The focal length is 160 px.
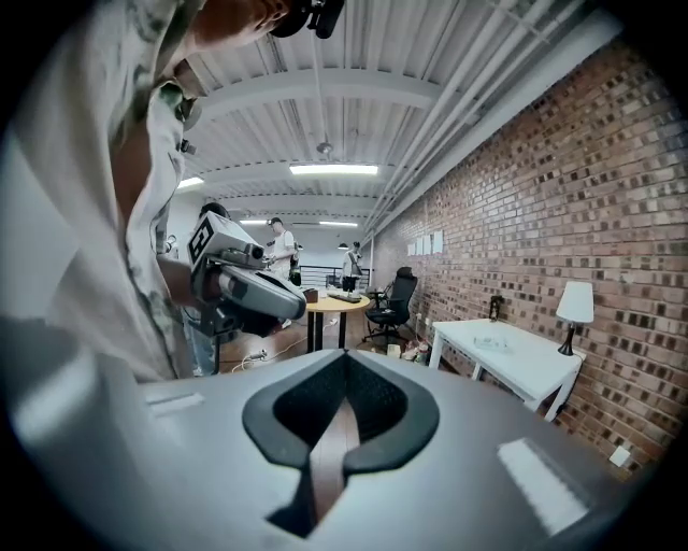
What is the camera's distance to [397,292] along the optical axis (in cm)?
236.1

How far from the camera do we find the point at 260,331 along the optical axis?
0.608 feet

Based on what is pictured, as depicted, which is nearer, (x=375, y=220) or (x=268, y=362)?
(x=268, y=362)

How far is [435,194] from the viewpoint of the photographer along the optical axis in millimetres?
2004

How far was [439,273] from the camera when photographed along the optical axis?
1943mm

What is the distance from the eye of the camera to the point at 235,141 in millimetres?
1837

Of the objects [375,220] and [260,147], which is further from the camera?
[375,220]

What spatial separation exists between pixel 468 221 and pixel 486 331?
1.130 metres

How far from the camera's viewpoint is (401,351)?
188.3cm

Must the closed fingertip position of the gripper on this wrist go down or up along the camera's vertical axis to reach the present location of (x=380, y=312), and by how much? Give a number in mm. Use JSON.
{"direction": "down", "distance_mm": 527}

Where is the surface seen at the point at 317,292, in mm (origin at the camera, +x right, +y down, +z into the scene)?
(-287, 192, 1524)

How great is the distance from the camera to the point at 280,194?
4.112m

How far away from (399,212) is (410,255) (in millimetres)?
1248

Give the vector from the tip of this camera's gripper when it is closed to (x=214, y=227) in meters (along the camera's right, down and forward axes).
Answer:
(-0.152, -0.106, 0.051)

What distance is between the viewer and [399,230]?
3.564 m

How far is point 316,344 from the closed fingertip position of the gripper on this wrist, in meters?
1.643

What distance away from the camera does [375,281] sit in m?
5.584

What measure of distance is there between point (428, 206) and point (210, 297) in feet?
8.869

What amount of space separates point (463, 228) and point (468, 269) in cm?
43.8

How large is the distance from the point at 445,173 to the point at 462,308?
166.8 centimetres

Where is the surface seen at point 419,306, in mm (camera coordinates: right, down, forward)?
(1144, 541, 2417)

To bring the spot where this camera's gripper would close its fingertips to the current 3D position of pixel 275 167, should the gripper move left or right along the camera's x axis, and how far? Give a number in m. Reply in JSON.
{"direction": "left", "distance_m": 1.349}

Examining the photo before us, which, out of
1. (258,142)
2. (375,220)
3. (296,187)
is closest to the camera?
(258,142)

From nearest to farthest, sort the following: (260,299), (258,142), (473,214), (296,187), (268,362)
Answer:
(260,299)
(473,214)
(268,362)
(258,142)
(296,187)

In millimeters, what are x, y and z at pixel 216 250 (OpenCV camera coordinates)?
(-155, -26, 161)

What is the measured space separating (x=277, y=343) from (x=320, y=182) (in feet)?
11.187

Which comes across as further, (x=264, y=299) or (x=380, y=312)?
(x=380, y=312)
